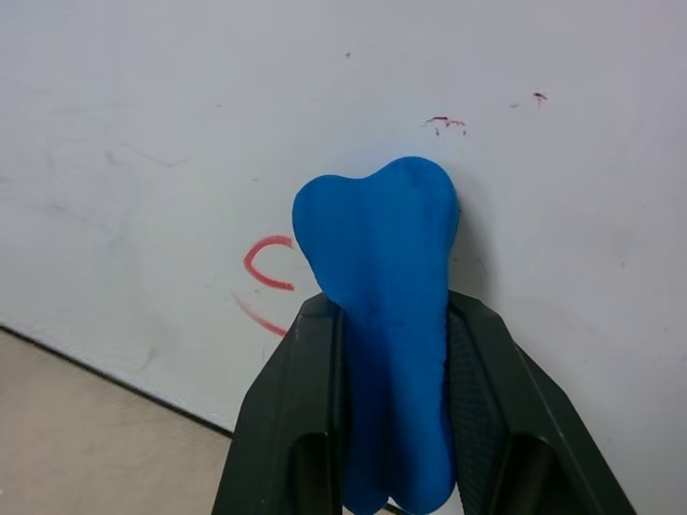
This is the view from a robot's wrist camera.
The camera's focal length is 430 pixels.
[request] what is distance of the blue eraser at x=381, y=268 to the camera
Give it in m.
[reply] Approx. 0.087 m
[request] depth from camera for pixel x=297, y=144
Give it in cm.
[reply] Approx. 10.4 cm
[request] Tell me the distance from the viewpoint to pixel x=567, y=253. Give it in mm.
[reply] Approx. 93 mm
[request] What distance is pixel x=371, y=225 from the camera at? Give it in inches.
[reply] Approx. 3.5 in
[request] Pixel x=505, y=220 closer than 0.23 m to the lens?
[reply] Yes
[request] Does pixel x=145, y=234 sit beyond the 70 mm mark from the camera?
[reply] Yes
